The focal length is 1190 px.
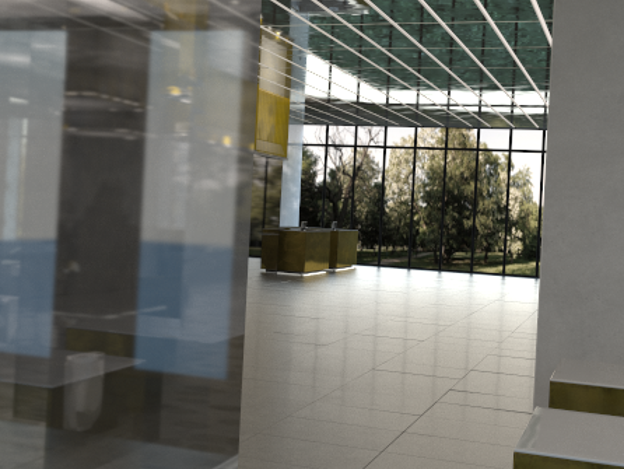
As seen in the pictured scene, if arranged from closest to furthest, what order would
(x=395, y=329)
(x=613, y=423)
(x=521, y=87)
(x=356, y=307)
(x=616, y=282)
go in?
1. (x=613, y=423)
2. (x=616, y=282)
3. (x=395, y=329)
4. (x=356, y=307)
5. (x=521, y=87)

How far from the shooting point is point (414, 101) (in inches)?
1594

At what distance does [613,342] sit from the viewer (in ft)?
39.6

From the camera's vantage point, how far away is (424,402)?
1528 centimetres

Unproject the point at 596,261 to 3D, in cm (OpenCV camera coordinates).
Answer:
(252, 23, 1209)

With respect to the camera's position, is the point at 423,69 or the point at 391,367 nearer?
the point at 391,367

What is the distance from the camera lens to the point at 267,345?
20.0 m

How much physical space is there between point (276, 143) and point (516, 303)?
944 cm

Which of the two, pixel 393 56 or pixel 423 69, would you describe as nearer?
pixel 393 56

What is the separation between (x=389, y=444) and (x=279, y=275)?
2861cm

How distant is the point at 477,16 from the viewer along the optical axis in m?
22.9

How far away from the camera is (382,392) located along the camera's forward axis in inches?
622

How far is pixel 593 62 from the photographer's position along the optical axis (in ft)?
39.6

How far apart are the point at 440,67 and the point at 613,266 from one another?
64.1ft

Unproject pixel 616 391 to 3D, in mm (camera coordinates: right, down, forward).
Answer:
(2002, 1069, 9056)

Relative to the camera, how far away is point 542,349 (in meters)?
12.2

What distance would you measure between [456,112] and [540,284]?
3262 cm

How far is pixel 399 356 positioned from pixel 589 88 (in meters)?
8.63

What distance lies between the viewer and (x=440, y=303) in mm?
32867

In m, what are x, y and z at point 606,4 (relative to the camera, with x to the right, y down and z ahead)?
(2.63, -2.14, 12.05)

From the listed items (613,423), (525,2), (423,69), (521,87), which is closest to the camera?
(613,423)

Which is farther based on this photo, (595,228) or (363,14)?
(363,14)

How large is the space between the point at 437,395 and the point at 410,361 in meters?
3.39
